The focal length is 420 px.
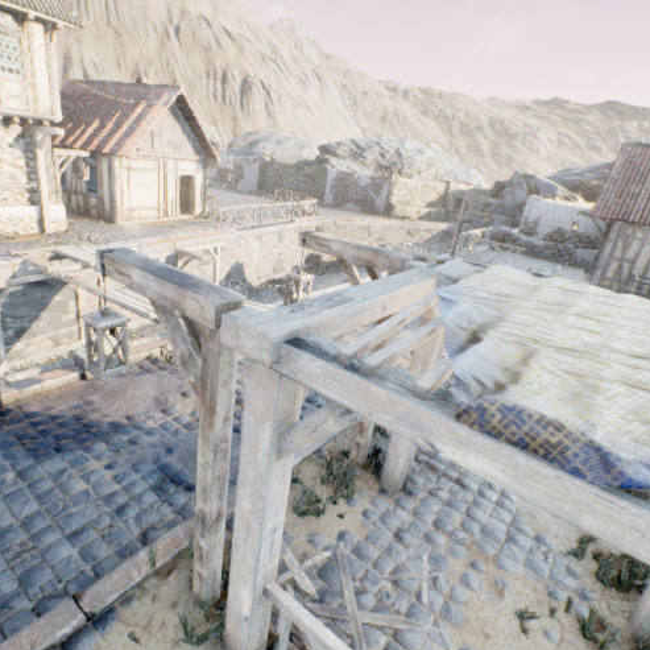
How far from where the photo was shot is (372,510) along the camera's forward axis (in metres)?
5.24

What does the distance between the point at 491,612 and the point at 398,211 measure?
108ft

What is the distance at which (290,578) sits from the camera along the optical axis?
13.8 feet

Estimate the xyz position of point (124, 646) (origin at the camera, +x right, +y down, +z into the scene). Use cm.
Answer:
(-168, 267, 338)

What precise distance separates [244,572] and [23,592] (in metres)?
2.28

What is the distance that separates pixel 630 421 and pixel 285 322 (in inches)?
63.9

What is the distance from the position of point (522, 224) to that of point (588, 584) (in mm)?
25048

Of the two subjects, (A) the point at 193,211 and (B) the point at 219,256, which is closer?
(B) the point at 219,256

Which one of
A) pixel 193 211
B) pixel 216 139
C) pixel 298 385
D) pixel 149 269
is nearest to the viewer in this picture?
pixel 298 385

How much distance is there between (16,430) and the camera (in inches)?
215

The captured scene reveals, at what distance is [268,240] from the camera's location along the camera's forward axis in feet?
77.5

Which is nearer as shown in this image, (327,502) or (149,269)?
(149,269)

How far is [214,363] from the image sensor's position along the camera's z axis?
286cm

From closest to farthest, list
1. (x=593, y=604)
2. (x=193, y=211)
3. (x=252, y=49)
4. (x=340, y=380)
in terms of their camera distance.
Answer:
(x=340, y=380), (x=593, y=604), (x=193, y=211), (x=252, y=49)

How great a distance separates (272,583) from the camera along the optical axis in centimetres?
320

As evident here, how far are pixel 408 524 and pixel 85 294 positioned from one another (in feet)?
42.8

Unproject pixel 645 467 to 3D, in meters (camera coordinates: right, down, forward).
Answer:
(1.10, 0.49, 1.54)

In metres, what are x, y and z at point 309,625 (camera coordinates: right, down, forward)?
(-0.12, 2.10, 2.94)

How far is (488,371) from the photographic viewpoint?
6.75 feet

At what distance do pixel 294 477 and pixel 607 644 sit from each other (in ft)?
11.1

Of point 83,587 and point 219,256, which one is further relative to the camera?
point 219,256

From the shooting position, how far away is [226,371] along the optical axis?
2927 mm

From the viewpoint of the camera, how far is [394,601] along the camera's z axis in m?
4.20
